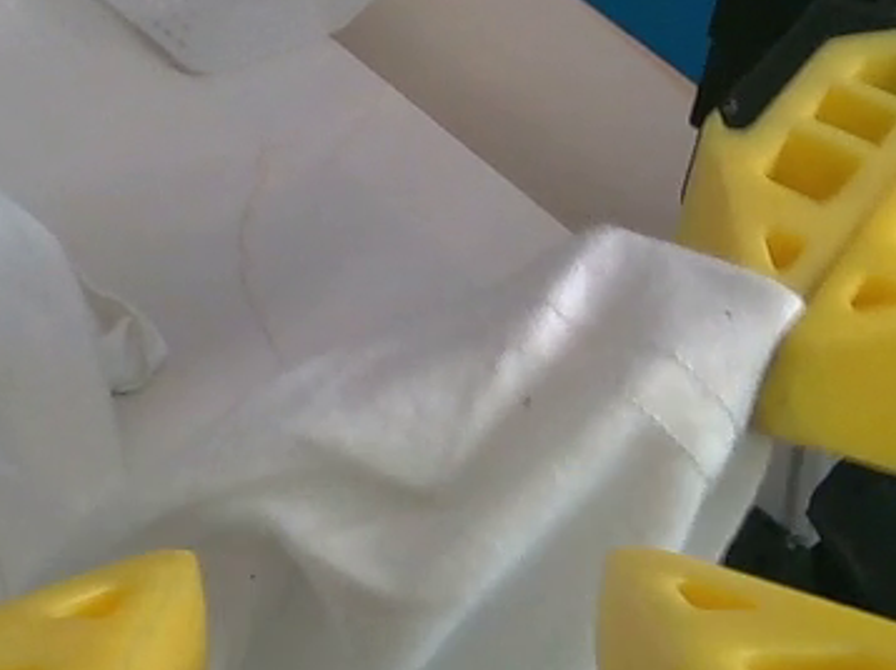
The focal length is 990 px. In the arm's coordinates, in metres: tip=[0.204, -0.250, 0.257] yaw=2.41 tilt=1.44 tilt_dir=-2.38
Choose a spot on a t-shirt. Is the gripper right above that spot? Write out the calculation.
T-shirt: pixel (339, 488)
Spot straight below the gripper: (345, 666)
Error right in the picture ≈ -0.006 m
Error up in the picture ≈ 0.014 m
Picture right, in the arm's axes = (cos(yaw), sin(yaw)) = (cos(2.41), sin(2.41)) = (-0.744, 0.668)
Picture up, in the arm's axes = (-sin(yaw), cos(yaw)) = (-0.668, -0.744)
Move = error right × picture right + error up × picture up = -0.006 × (-0.744, 0.668) + 0.014 × (-0.668, -0.744) = (-0.005, -0.014) m
Target = tip + move = (0.204, -0.250) + (-0.005, -0.014) = (0.199, -0.264) m
Length of the move = √((-0.005)² + (-0.014)²) = 0.015 m
Lined up (within 0.02 m)? 0.015 < 0.02, so yes
